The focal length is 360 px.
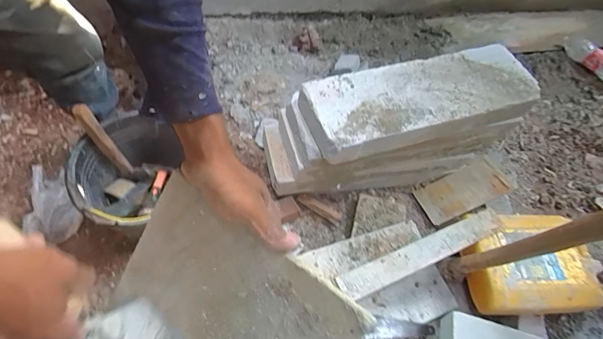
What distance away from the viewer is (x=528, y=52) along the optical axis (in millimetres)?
1592

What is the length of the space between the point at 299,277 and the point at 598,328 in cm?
101.6

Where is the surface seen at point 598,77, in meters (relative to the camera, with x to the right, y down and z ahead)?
(1.169, -0.367, 1.496)

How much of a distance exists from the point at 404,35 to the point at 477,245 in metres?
0.984

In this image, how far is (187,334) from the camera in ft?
1.330

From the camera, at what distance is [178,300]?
0.405m

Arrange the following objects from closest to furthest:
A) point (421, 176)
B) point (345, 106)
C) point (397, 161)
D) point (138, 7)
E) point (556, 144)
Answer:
point (138, 7)
point (345, 106)
point (397, 161)
point (421, 176)
point (556, 144)

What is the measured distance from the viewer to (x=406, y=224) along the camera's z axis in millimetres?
1035

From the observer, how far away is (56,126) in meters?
1.033

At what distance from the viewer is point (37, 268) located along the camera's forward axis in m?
0.306

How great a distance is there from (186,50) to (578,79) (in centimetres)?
171.8

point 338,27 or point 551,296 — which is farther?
point 338,27

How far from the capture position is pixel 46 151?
99.7 cm

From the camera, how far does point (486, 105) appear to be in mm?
873

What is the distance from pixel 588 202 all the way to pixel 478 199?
0.368 meters

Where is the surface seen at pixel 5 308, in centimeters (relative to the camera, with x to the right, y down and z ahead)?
(-23.9, 11.2, 27.9)

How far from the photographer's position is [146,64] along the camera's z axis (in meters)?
0.339

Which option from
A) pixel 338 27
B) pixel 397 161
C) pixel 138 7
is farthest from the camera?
pixel 338 27

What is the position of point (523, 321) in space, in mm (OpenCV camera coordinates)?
(506, 347, 877)

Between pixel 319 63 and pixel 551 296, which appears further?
pixel 319 63

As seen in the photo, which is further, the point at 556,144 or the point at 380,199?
the point at 556,144

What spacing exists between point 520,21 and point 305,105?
1.359 meters

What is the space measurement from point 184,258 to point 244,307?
0.085m
